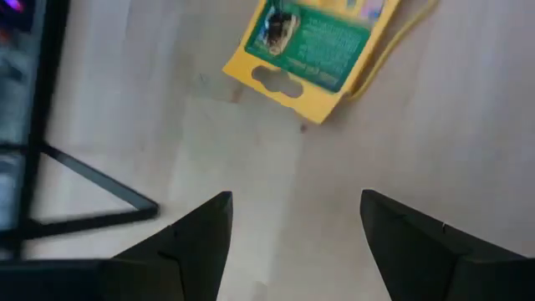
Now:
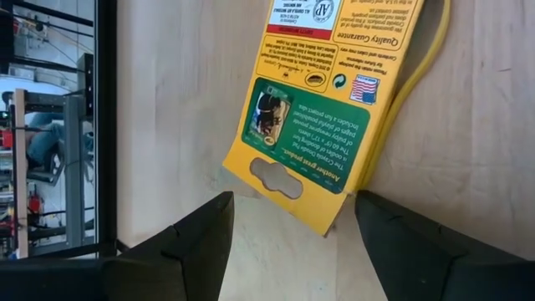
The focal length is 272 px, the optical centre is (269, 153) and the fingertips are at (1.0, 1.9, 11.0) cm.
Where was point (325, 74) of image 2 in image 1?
out of view
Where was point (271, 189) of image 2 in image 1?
[272, 91]
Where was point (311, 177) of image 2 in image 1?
[312, 80]
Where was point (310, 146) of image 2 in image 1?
[315, 55]
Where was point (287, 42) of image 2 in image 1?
out of view
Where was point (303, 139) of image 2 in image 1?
[309, 48]
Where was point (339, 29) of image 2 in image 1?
out of view
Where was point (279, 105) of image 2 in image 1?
[290, 19]
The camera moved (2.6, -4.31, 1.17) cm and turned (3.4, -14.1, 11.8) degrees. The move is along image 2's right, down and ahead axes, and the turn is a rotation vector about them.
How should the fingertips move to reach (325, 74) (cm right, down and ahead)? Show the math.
In image 1: out of view, so can't triangulate
Depth ≈ 10.3 cm
Right of the camera = (x − centre x) × depth / focal length = (325 − 269) × 10.3 / 272 = 2.1 cm
Down from the camera = (y − centre y) × depth / focal length = (74 − 153) × 10.3 / 272 = -3.0 cm
From the fingertips = (right, down, depth) − fingertips = (2.1, -3.0, 10.3) − (1.0, 1.9, 11.0) = (1.1, -4.9, -0.7) cm
Between the fingers? no
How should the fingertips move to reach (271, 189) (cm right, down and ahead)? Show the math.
In image 1: (272, 91)
Lens distortion: small
Corrected for the turn = (272, 91) rotated by (-3.4, 14.1, -11.8) degrees = (328, 100)
Parallax in y = 100 − 189 = -89 px
Pixels from centre = 100 − 153 = -53 px
Depth = (focal length × move down − pixels from centre × move ahead) / parallax = (272 × (-4.31) − (-53) × 1.17) / (-89) = (-1172.32 − (-62.01)) / (-89) = -1110.31 / (-89) = 12.5 cm
Right of the camera = (x − centre x) × depth / focal length = (271 − 269) × 12.5 / 272 = 0.1 cm
Down from the camera = (y − centre y) × depth / focal length = (189 − 153) × 12.5 / 272 = 1.7 cm
From the fingertips = (right, down, depth) − fingertips = (0.1, 1.7, 12.5) − (1.0, 1.9, 11.0) = (-0.9, -0.2, 1.5) cm
Between the fingers? no
